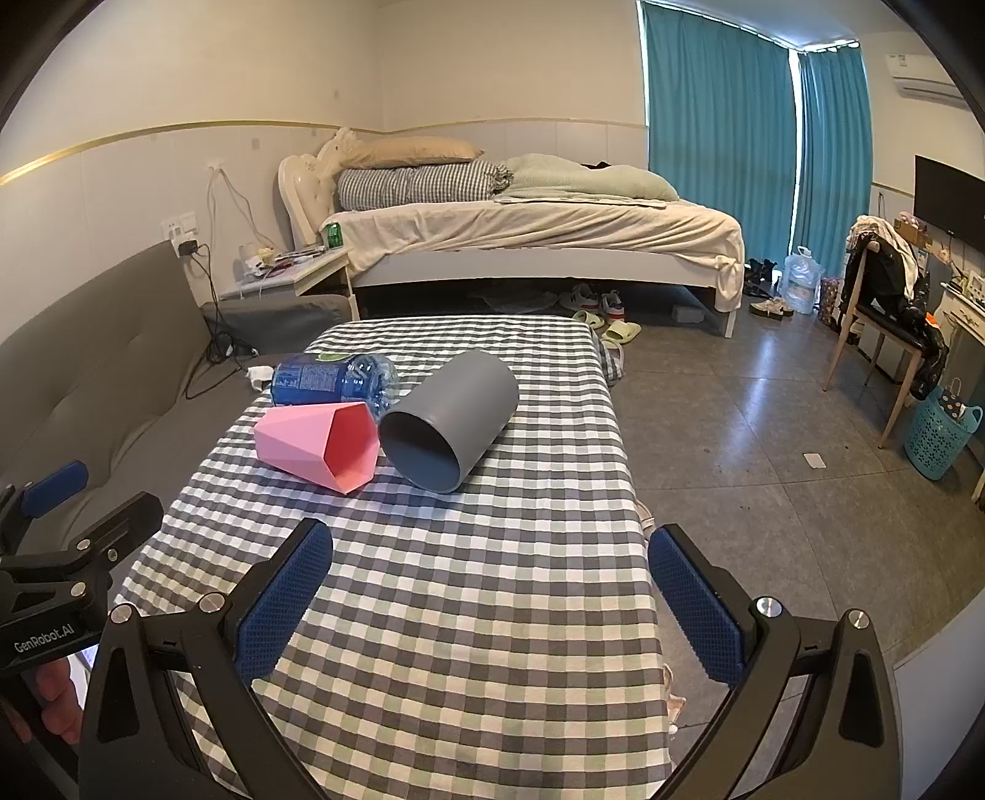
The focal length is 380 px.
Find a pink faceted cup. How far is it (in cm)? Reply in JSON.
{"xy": [321, 444], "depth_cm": 23.8}
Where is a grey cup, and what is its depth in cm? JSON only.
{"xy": [453, 422], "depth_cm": 24.4}
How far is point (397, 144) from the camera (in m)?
1.57
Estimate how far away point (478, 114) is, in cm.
231.7
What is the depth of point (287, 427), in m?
0.26
